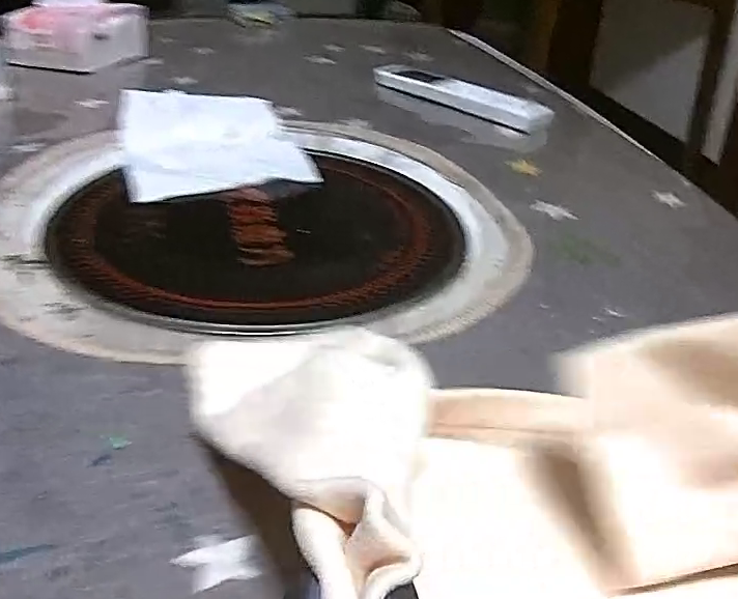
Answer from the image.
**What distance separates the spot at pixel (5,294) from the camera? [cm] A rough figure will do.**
Approx. 34cm

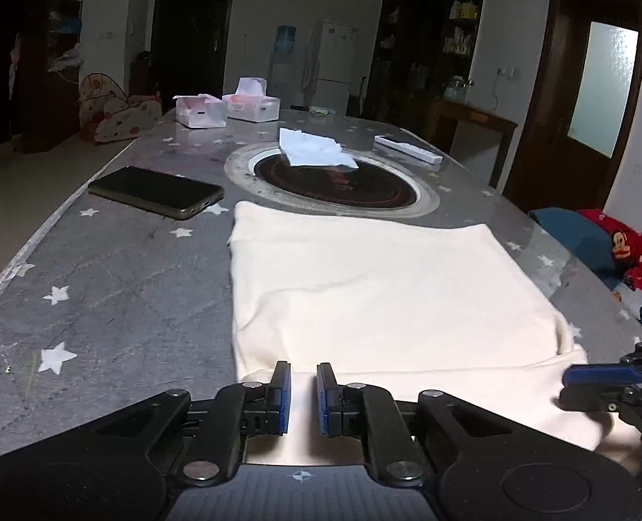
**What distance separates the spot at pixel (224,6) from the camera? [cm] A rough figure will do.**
Approx. 367cm

